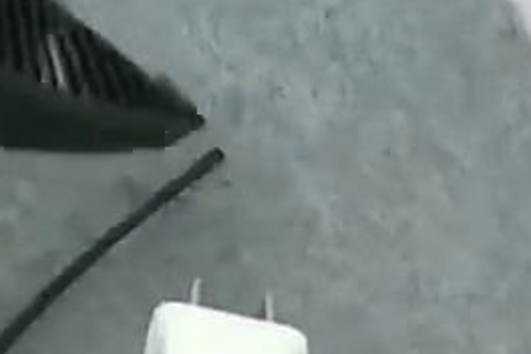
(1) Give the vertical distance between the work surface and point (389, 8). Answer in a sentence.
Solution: It's 0.000 m up.
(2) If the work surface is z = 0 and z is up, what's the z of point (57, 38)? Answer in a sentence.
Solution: It's 0.203 m up.
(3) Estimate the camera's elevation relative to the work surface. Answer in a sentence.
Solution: The camera is at 0.343 m.
